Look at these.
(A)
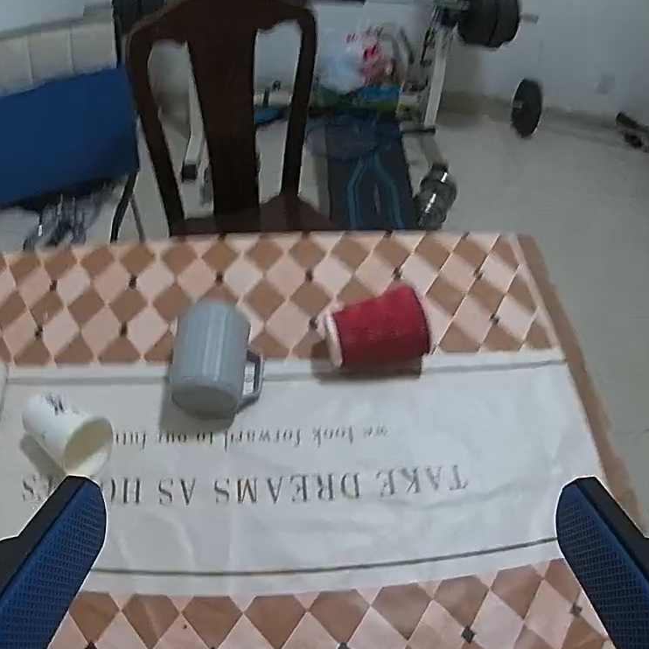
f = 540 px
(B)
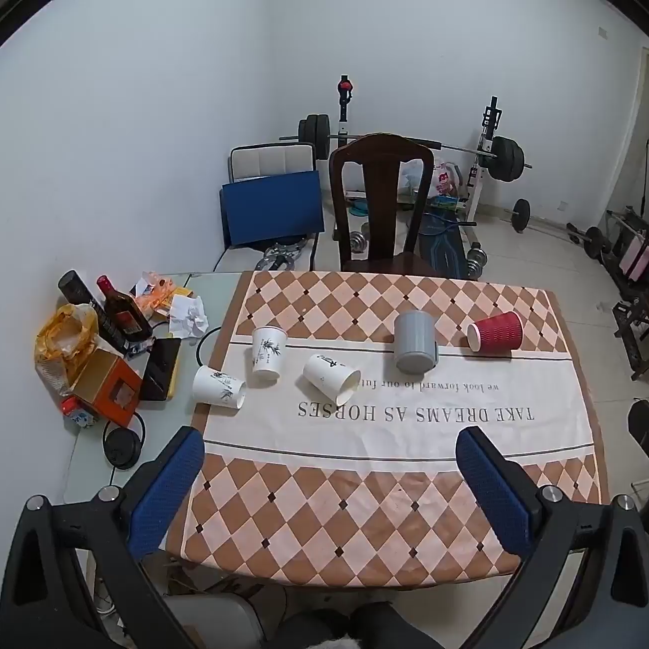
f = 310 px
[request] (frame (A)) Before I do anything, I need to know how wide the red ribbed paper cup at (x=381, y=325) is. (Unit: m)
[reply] Approximately 0.081m.
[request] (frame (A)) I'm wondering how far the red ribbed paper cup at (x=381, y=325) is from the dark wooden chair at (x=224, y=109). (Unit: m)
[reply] Estimated: 0.771m.
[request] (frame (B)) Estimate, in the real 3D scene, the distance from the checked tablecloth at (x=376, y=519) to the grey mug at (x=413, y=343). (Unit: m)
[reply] approx 0.328m
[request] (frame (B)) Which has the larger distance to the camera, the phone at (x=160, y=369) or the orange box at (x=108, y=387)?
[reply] The phone is farther.
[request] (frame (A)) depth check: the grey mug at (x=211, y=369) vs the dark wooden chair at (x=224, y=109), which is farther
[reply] Probably the dark wooden chair.
